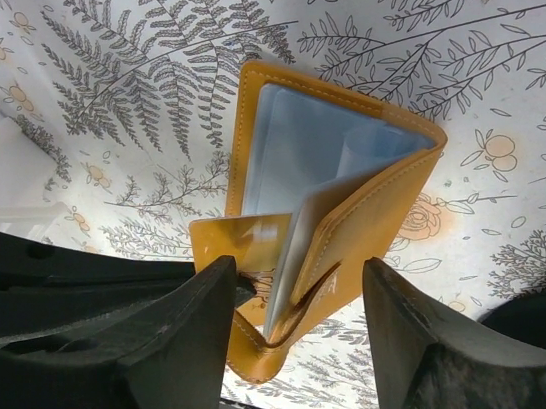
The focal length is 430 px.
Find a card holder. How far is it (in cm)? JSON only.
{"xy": [336, 152], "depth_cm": 18.0}
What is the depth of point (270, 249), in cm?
15.8
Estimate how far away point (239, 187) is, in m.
0.22
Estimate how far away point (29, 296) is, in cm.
14.8
